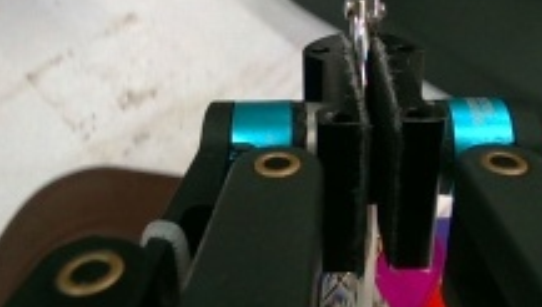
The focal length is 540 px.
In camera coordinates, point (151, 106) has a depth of 29.5cm.
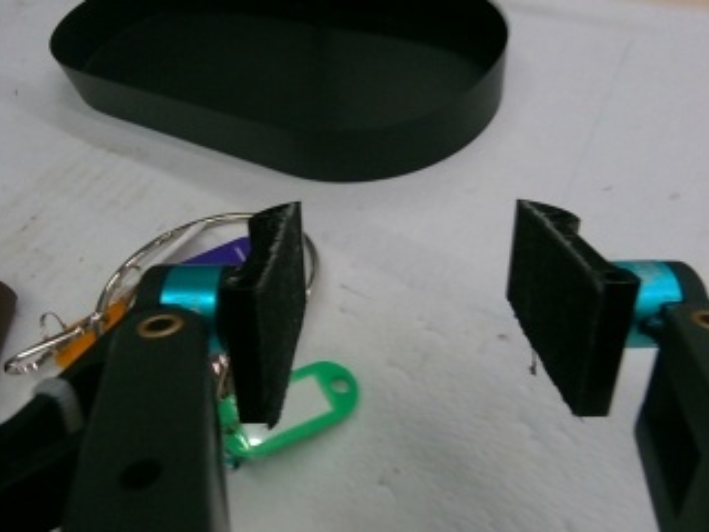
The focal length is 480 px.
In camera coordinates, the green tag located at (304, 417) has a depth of 15.7cm.
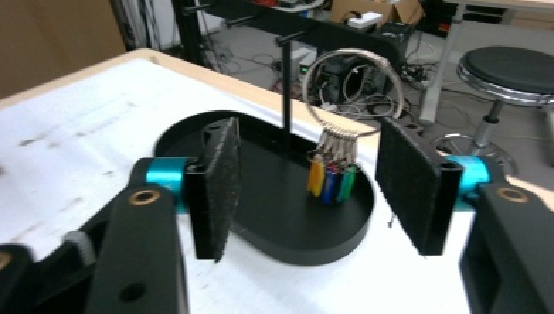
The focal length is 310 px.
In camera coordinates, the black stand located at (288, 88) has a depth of 35.4cm.
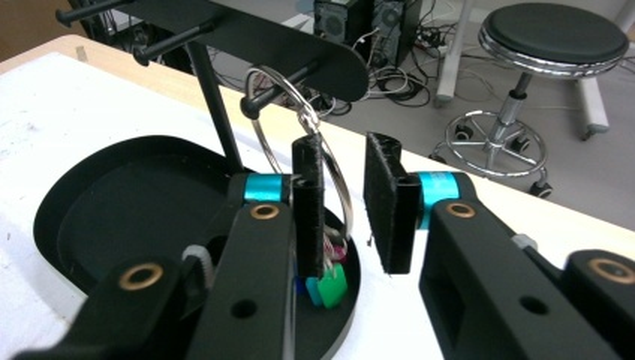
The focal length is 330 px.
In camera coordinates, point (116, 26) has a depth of 186.5cm.
